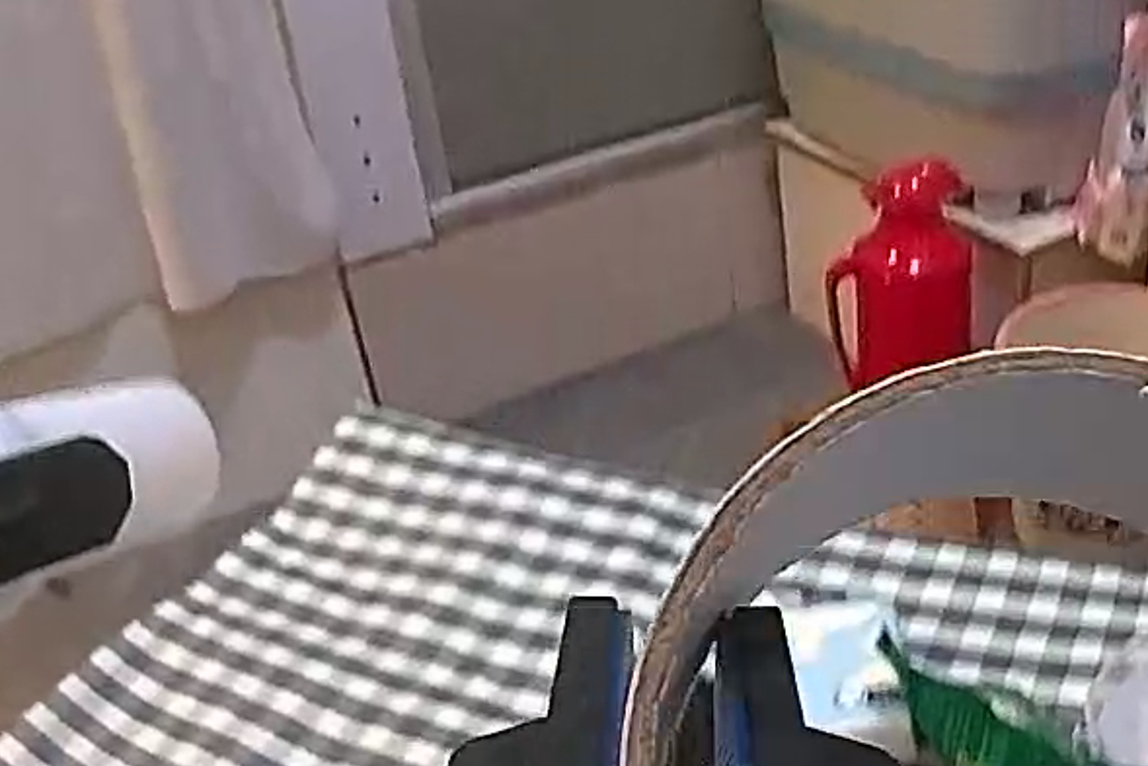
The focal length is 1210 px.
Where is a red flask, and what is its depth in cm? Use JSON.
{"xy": [915, 271], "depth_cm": 114.0}
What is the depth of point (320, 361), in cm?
139.3
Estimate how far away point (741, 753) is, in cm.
9.8
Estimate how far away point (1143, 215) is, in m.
1.136
